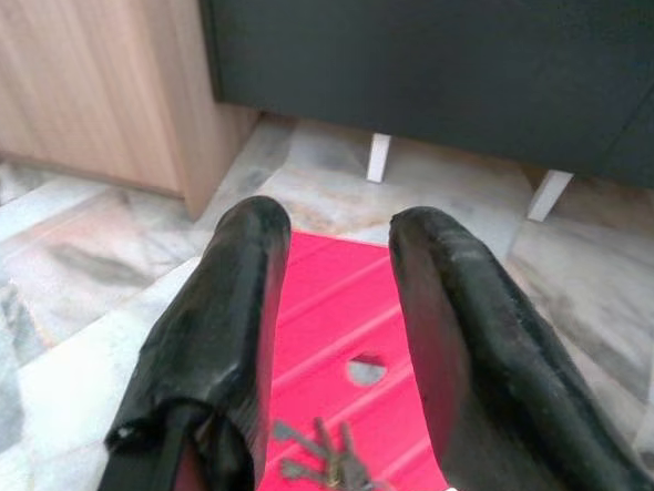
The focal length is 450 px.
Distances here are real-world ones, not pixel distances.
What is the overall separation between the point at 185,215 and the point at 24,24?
47.9 centimetres

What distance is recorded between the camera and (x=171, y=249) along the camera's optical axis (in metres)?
0.997

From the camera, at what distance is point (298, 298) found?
1.318ft

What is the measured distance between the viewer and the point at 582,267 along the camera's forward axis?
1.035 meters

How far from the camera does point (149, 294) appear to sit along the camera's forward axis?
922 mm

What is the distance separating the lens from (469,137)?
0.896m

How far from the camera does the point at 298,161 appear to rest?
122.5cm

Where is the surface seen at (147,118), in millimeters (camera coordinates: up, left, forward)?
(243, 342, 836)

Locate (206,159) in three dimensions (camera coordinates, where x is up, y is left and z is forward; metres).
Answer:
(0.199, 0.278, 1.014)

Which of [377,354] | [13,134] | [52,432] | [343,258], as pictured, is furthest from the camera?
[13,134]

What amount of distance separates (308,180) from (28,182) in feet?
2.323

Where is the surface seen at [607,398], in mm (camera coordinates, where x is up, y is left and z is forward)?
(-284, -521, 848)

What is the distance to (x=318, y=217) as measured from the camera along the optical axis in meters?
1.092

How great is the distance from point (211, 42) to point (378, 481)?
0.839m

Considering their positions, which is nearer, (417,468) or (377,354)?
(417,468)

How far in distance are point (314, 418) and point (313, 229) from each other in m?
0.753

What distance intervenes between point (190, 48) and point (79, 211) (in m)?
0.497

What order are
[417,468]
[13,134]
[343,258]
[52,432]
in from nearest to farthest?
[417,468]
[343,258]
[52,432]
[13,134]

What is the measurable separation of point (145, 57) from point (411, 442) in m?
0.711

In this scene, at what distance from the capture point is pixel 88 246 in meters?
0.989

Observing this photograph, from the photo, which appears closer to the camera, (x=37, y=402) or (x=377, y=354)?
(x=377, y=354)

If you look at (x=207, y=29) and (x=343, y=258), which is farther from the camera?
(x=207, y=29)

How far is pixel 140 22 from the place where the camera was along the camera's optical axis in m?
0.684
